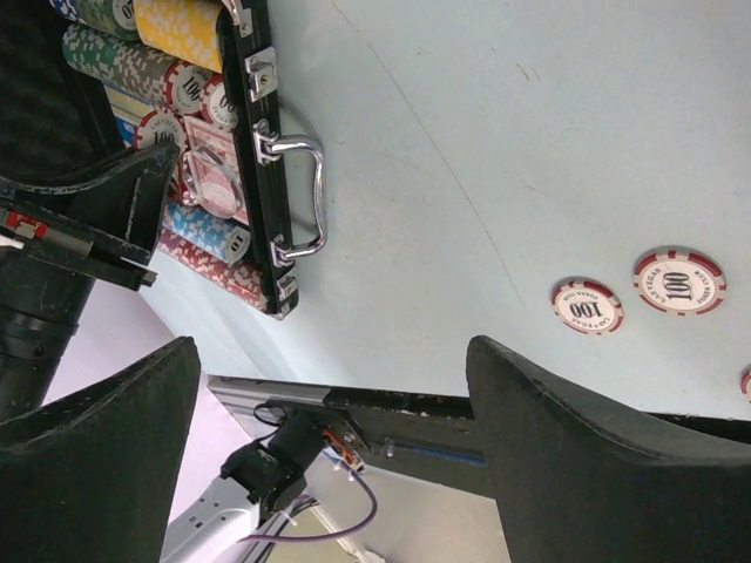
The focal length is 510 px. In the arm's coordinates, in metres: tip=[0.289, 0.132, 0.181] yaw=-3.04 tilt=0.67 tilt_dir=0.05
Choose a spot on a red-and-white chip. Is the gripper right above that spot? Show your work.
Red-and-white chip: at (586, 302)
Going straight down, the gripper lands at: (557, 103)
Offset right in the picture ≈ 0.053 m
Offset up in the picture ≈ -0.109 m
Picture right, in the arm's axes = (cos(yaw), sin(yaw)) = (cos(-3.04), sin(-3.04)) = (-0.995, -0.101)
Picture up, in the arm's axes = (-sin(yaw), cos(yaw)) = (0.101, -0.995)
Move = offset right × picture right + offset up × picture up = 0.053 × (-0.995, -0.101) + (-0.109) × (0.101, -0.995) = (-0.064, 0.103) m
Goal = tip + move = (0.289, 0.132) + (-0.064, 0.103) = (0.225, 0.235) m
Length of the move = √((-0.064)² + 0.103²) = 0.121 m
Lined up (within 0.02 m)? 0.121 ≥ 0.02, so no
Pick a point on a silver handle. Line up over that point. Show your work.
Silver handle: at (275, 146)
Going straight down, the gripper lands at: (557, 103)
Offset right in the picture ≈ -0.160 m
Offset up in the picture ≈ -0.070 m
Picture right, in the arm's axes = (cos(yaw), sin(yaw)) = (cos(-3.04), sin(-3.04)) = (-0.995, -0.101)
Picture up, in the arm's axes = (-sin(yaw), cos(yaw)) = (0.101, -0.995)
Move = offset right × picture right + offset up × picture up = -0.160 × (-0.995, -0.101) + (-0.070) × (0.101, -0.995) = (0.152, 0.086) m
Goal = tip + move = (0.289, 0.132) + (0.152, 0.086) = (0.441, 0.218) m
Length of the move = √(0.152² + 0.086²) = 0.175 m
Already lined up (within 0.02 m)? 0.175 ≥ 0.02, so no
